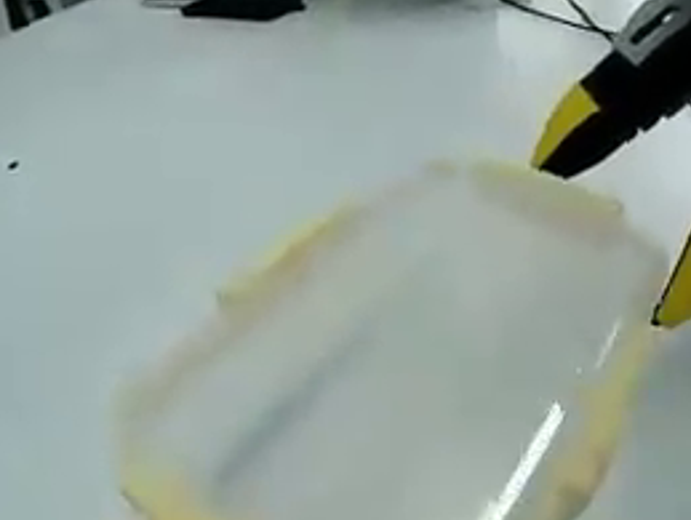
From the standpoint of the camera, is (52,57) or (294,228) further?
(52,57)

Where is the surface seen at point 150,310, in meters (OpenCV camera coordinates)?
(-0.095, 0.024, 0.263)

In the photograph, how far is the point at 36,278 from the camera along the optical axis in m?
0.287

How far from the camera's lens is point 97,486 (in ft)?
0.621

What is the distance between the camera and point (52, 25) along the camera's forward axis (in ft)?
2.577

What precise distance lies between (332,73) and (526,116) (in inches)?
6.96

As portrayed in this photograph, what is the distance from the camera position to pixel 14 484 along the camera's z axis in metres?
0.188

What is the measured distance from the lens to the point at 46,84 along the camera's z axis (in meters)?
0.547

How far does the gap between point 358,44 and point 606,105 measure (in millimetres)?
401

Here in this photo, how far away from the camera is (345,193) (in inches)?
13.14

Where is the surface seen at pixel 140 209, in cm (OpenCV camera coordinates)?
(-12.6, -3.2, 33.2)

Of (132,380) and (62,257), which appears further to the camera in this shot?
(62,257)

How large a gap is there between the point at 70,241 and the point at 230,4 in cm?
50.8

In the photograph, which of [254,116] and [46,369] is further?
[254,116]

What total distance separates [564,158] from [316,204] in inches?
6.11

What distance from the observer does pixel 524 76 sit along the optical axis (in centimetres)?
48.4

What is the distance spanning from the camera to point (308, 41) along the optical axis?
0.568m

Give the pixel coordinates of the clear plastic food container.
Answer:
(385,404)
